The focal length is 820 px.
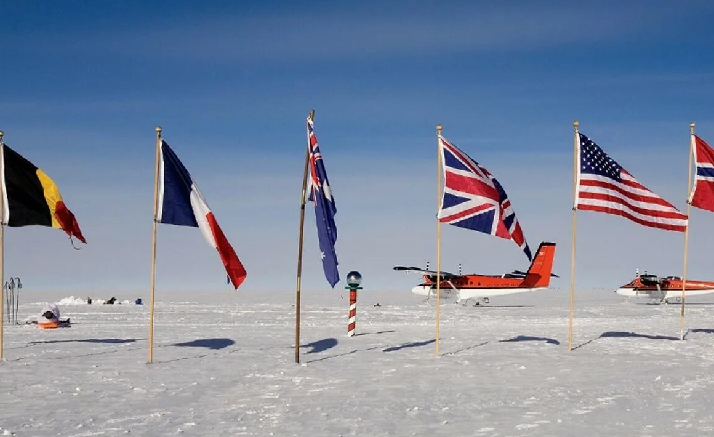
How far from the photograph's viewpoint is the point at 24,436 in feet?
36.2

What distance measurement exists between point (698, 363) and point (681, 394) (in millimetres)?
4696

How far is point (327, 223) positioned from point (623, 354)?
8.41 meters

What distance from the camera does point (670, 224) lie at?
65.9ft

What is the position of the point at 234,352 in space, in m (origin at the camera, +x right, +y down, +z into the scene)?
(-3.09, 3.41, 21.00)

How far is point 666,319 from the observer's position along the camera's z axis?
35674 mm

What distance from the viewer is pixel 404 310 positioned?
4636 cm

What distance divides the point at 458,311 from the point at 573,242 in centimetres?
2546

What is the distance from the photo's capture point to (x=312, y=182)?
688 inches

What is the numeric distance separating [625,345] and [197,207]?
40.6 feet

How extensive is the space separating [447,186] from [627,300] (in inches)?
2056

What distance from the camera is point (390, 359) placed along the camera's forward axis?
19356 mm

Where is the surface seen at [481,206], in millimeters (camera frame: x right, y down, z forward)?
(2966, -286, 19356)

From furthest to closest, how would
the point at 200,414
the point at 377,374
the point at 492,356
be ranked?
the point at 492,356
the point at 377,374
the point at 200,414

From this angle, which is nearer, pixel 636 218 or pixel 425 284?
pixel 636 218

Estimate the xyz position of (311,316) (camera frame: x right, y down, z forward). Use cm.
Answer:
(-215, 469, 3942)

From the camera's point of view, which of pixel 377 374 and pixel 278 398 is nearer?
pixel 278 398

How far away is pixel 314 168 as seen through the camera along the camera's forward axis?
57.3 ft

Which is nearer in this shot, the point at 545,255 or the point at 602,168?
the point at 602,168

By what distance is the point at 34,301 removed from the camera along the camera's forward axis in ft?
219

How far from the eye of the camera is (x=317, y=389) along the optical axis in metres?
14.9

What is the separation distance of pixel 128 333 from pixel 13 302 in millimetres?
33443

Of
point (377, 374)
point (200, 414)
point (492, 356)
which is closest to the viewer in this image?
point (200, 414)
